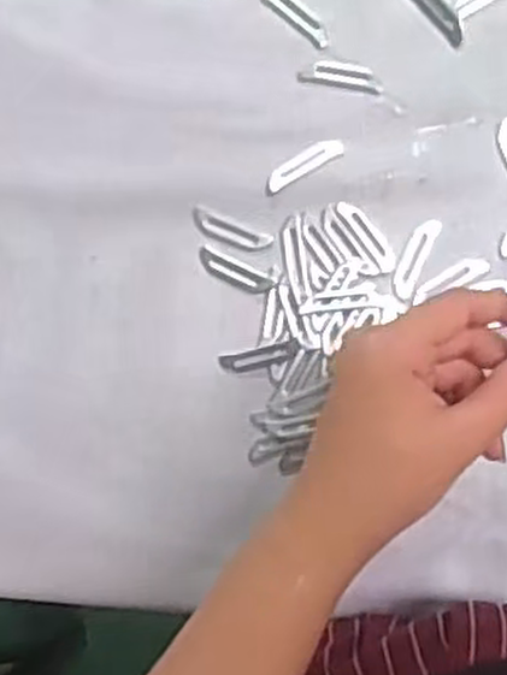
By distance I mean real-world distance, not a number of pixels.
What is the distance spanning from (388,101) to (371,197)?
0.157 ft

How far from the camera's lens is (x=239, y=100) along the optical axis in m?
0.467

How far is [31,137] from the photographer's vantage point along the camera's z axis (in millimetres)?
477

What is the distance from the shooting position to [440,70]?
0.456 metres

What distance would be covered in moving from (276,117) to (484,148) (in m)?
0.103

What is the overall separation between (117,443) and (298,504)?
0.133 metres

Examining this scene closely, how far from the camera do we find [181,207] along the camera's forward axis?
0.468 meters

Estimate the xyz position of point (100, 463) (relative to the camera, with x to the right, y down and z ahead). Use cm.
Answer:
(-7.3, 6.0, 46.4)

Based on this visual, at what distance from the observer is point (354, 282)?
45.7 centimetres

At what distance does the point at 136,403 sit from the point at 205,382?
0.035 metres

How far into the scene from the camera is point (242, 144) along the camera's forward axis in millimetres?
466

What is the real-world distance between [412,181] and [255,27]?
0.360 feet

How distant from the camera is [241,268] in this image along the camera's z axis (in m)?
0.461

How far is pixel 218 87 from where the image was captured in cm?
46.8

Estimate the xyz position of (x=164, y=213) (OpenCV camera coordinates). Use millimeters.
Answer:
(-44, -61, 469)

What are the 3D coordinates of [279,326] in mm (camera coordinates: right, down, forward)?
(13, -5, 458)

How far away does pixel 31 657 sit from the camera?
1.177 meters

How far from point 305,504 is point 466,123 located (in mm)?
209
